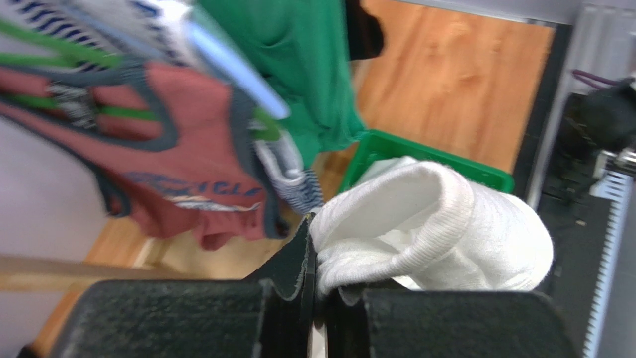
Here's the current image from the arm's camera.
Distance of the point at x=546, y=38 from the lens (inches)? Format: JSON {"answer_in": 24.7}
Using depth, how far is the point at x=28, y=139 from the point at x=589, y=107 (inches)? Format: JSON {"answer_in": 32.6}
Which is closer to the camera if you compare the point at x=28, y=139 and the point at x=275, y=30? Format: JSON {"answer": "point at x=275, y=30"}
What's the distance to the point at x=330, y=87 from the camera position (inches)? Format: JSON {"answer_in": 16.5}
I need to know which of the point at x=589, y=107 and the point at x=578, y=211 is farther from the camera. Format: JSON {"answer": "point at x=578, y=211"}
How long would a straight line from the point at x=275, y=30 to the point at x=530, y=102 be (inches)? Format: JSON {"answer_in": 19.0}
If I'm looking through this camera, how far away is the point at x=530, y=102 (inches)? Format: JSON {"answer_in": 23.4}
